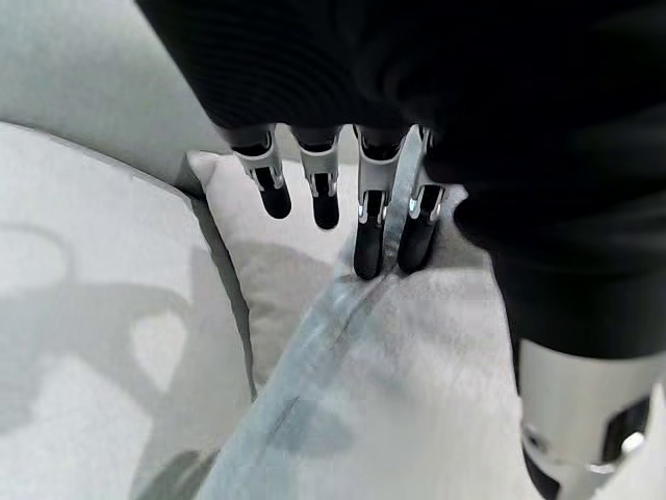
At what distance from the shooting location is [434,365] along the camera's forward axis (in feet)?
0.52

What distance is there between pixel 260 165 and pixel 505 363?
14.2 cm

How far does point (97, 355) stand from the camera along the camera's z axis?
7.89 inches

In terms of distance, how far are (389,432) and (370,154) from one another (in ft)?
0.41

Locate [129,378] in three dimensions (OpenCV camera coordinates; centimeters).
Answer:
(-13.2, 6.9, 20.5)

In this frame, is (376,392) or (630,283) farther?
(376,392)

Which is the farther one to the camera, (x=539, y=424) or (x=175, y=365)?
(x=175, y=365)

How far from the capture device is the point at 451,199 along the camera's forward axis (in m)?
0.18

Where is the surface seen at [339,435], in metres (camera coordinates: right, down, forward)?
(0.000, 0.080, 0.156)

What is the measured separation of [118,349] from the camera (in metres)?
0.21

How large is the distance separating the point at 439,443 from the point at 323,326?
7.7 cm

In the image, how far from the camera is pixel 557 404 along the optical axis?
0.06 metres

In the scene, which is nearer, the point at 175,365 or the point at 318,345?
the point at 318,345

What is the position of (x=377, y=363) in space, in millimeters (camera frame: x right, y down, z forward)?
(19, 48, 166)

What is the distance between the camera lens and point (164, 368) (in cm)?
22.7

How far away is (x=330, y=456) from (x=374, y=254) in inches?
3.85

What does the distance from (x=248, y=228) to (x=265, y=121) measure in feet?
0.85

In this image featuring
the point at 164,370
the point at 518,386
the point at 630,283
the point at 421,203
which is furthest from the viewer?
the point at 164,370

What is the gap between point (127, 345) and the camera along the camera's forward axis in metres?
0.22

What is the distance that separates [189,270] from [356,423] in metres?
0.23

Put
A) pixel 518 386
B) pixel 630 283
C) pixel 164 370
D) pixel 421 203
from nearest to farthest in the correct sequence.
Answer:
pixel 630 283, pixel 518 386, pixel 421 203, pixel 164 370

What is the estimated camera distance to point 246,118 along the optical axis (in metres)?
0.08

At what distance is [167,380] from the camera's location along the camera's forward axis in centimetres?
22.2
